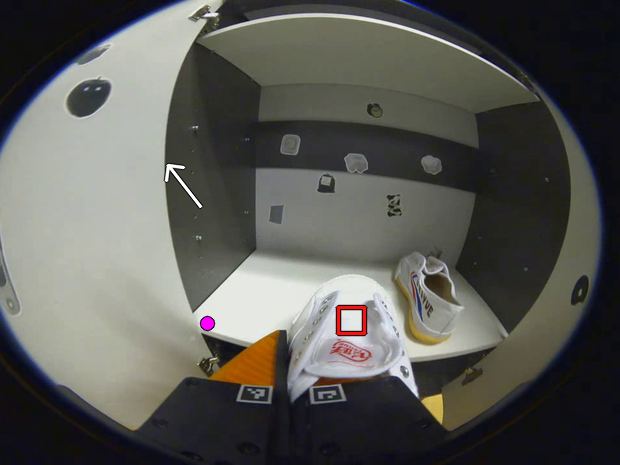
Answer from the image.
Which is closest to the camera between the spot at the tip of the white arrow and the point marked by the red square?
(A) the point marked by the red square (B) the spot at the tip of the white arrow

A

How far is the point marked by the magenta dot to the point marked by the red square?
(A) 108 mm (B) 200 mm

B

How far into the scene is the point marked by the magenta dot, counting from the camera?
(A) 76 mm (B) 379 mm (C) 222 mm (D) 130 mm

C

